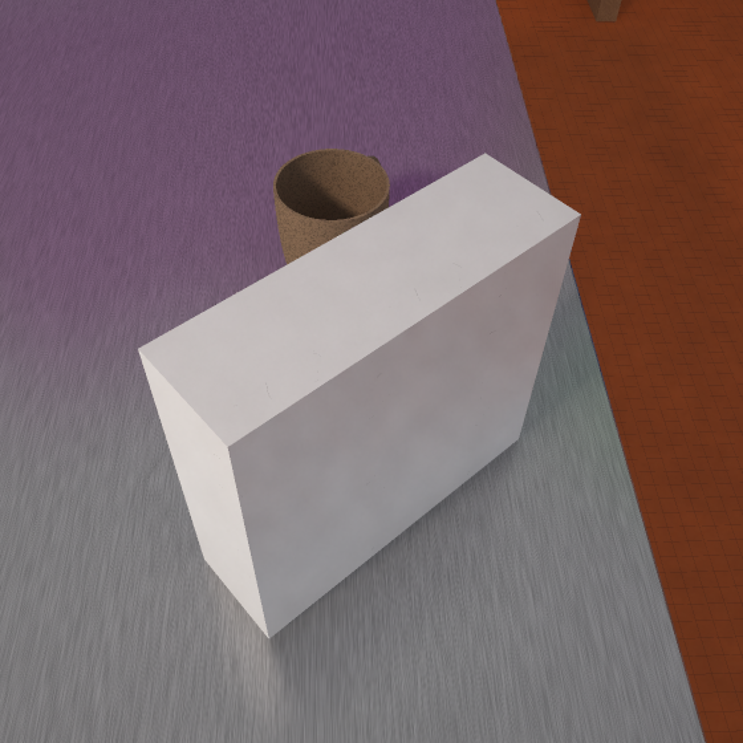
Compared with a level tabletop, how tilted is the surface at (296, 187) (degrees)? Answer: 88
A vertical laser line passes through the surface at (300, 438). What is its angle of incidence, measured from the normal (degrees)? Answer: 90
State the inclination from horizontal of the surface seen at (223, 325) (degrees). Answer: 0
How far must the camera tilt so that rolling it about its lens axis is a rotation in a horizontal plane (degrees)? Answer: 39
